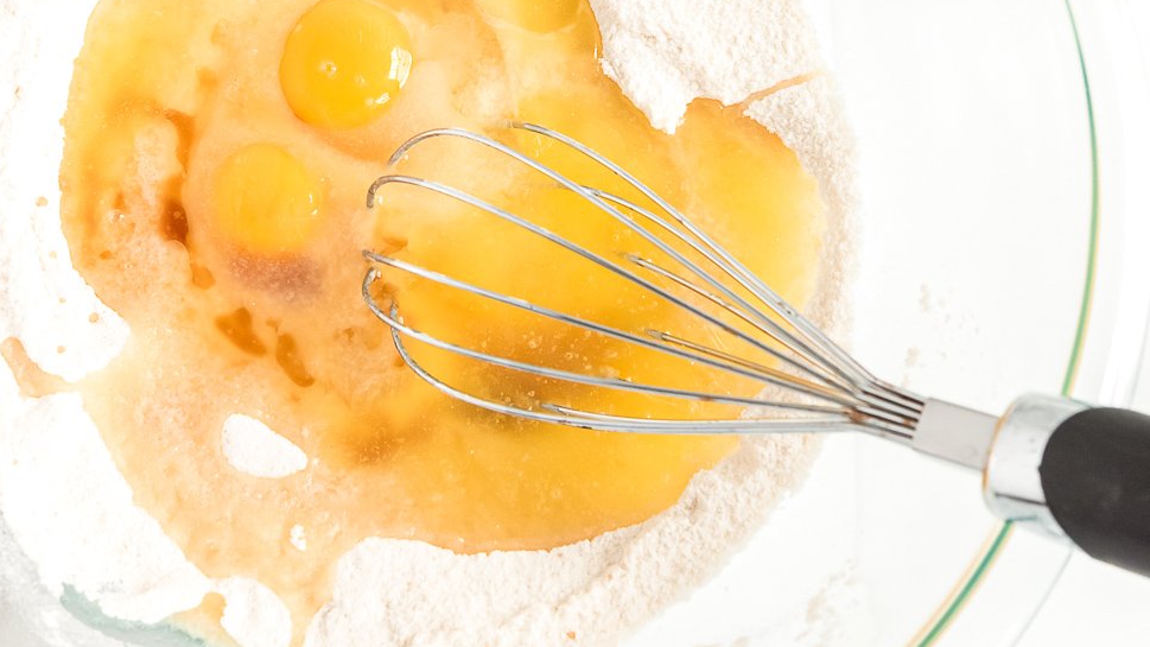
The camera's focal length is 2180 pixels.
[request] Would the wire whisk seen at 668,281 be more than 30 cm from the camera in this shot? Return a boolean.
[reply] True
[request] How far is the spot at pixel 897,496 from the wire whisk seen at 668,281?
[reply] Roughly 6.9 cm
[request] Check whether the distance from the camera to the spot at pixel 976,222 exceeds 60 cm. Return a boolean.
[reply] False
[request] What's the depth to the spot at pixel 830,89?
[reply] Roughly 50.3 cm
